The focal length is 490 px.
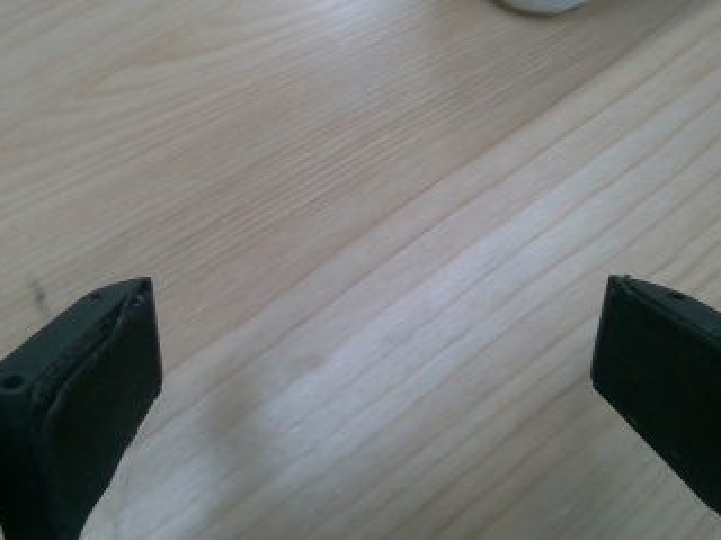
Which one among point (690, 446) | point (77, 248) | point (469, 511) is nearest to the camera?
point (690, 446)

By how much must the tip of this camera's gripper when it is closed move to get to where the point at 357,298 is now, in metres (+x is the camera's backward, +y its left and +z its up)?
(-0.019, 0.002, 0.000)

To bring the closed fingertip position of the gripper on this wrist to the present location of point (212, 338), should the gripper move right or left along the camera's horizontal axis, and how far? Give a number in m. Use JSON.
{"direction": "left", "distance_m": 0.040}

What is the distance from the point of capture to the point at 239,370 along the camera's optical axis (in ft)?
0.411

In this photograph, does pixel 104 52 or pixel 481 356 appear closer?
pixel 481 356

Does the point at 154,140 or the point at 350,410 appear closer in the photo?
the point at 350,410

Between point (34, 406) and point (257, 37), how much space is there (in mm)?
153

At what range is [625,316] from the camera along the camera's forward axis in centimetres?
8.9

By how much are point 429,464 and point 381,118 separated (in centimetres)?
10.3

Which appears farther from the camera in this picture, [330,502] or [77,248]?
[77,248]

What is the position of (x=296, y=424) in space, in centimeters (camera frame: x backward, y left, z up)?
(-12.0, 1.6, -3.8)

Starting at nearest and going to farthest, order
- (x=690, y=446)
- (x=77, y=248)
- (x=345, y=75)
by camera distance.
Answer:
(x=690, y=446) < (x=77, y=248) < (x=345, y=75)

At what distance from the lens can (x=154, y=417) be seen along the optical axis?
0.120 m

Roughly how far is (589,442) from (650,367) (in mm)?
43

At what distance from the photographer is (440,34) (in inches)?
6.70

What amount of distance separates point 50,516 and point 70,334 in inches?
0.93

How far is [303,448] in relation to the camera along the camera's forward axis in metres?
0.118

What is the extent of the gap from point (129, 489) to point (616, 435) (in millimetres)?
117

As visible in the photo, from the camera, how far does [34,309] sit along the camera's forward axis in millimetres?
132

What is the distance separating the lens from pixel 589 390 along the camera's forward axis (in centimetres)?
12.4

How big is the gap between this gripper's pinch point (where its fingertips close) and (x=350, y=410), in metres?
0.029

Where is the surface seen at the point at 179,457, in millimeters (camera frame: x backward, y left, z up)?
(-117, 45, -46)

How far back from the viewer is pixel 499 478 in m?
0.116

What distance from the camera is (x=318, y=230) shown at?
0.464 feet

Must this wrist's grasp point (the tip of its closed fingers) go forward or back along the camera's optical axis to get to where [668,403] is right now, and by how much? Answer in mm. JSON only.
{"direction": "back", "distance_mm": 33}

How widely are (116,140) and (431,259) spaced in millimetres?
109

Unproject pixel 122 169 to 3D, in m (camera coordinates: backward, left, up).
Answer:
(-0.150, 0.076, 0.032)
